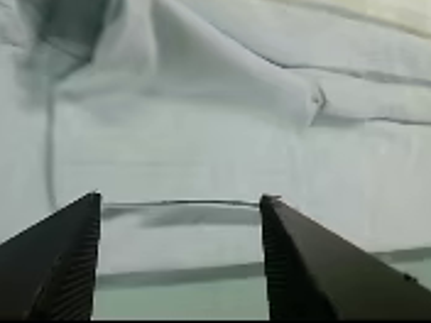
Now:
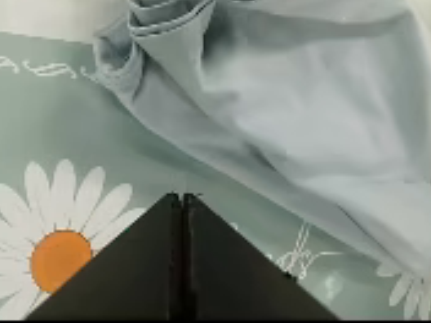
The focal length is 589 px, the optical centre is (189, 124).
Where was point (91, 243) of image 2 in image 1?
out of view
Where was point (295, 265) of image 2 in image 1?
out of view
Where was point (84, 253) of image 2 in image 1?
out of view
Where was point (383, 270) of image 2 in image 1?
out of view
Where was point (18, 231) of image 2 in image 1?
out of view
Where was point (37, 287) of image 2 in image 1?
out of view
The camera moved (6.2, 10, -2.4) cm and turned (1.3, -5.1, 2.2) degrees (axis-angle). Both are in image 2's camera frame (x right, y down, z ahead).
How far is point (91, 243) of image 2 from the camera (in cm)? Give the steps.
In image 1: out of view, so can't triangulate
Estimated depth ≈ 35.6 cm
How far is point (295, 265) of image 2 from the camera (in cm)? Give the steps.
In image 1: out of view, so can't triangulate
Estimated depth ≈ 42.7 cm
